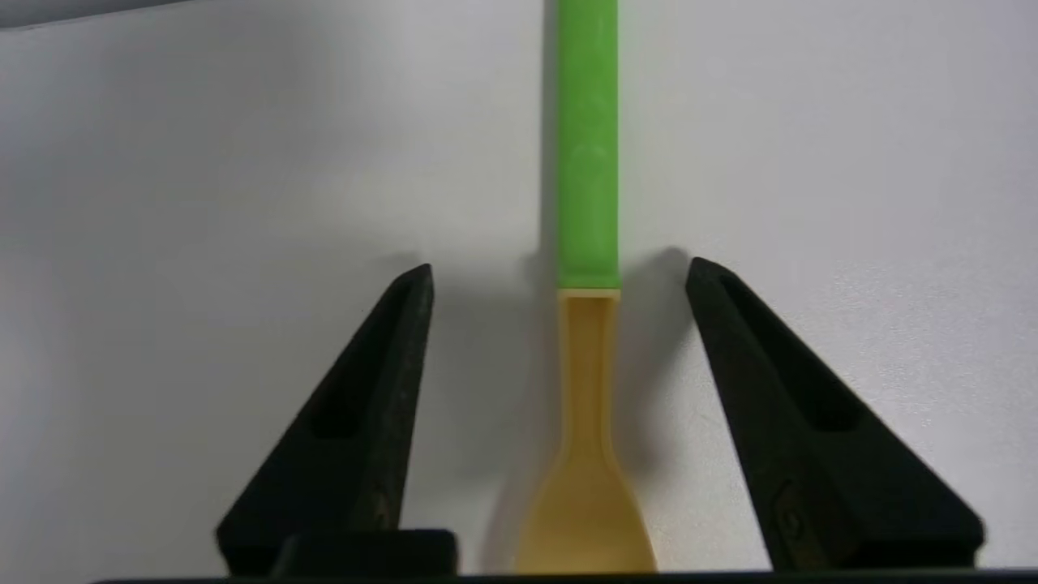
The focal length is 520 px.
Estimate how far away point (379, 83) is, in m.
0.128
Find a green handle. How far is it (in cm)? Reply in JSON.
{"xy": [589, 260], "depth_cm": 11.7}
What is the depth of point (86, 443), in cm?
13.8
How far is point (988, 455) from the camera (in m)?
0.122
